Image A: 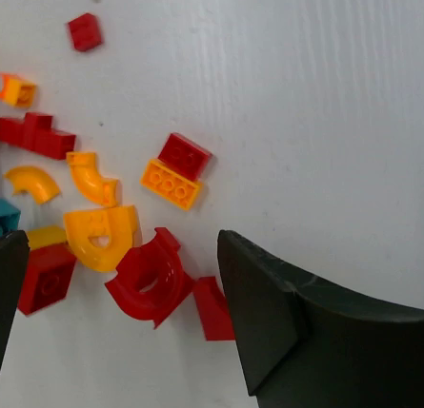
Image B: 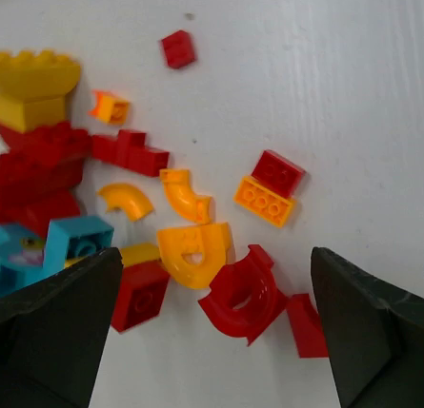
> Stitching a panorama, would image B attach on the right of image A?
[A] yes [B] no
[B] no
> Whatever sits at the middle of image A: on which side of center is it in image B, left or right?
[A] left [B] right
[B] right
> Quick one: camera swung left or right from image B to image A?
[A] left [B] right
[B] right
